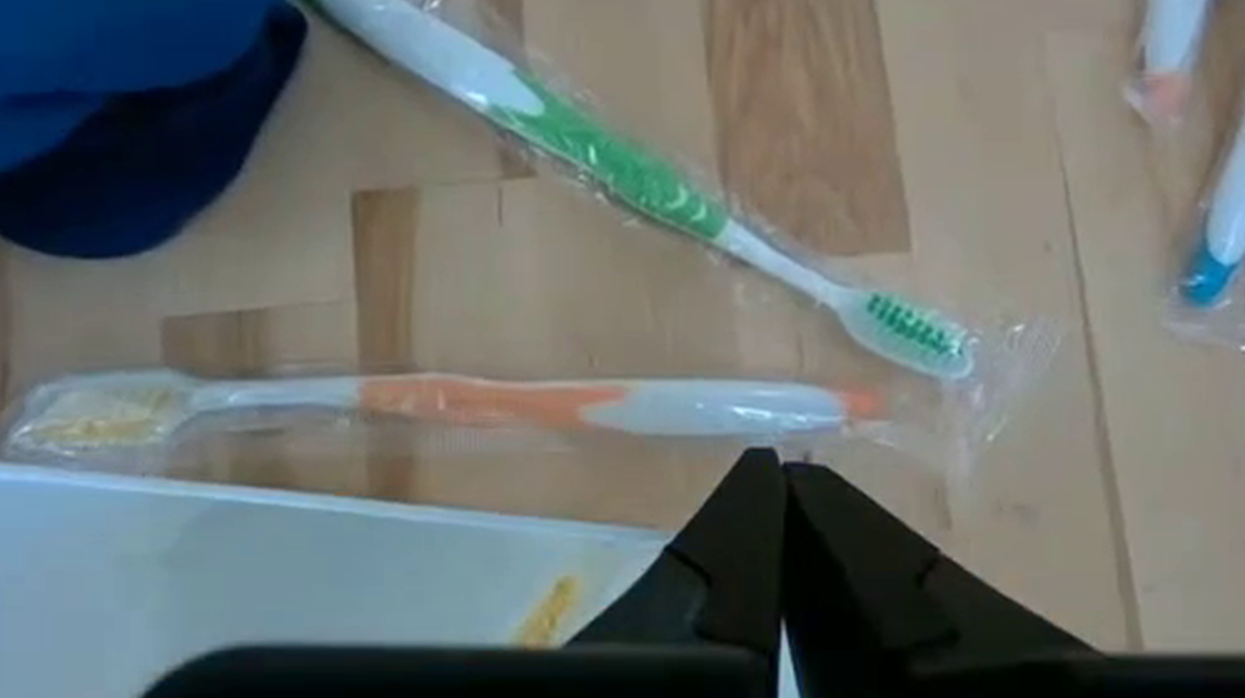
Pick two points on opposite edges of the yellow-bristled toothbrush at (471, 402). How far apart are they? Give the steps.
Physical size ≈ 18.9 cm
Edge pixels: (20, 414), (866, 393)
Apparent size = √((866 − 20)² + (414 − 393)²) = 846 px
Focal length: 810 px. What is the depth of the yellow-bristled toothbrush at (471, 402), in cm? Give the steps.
Depth = focal length × physical size / apparent size = 810 × 18.9 / 846 = 18.1 cm
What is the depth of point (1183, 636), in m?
0.20
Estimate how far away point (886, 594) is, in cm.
6.7
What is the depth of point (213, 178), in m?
0.18
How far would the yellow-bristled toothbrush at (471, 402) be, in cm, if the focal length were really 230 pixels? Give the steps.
Depth = focal length × physical size / apparent size = 230 × 18.9 / 846 = 5.1 cm
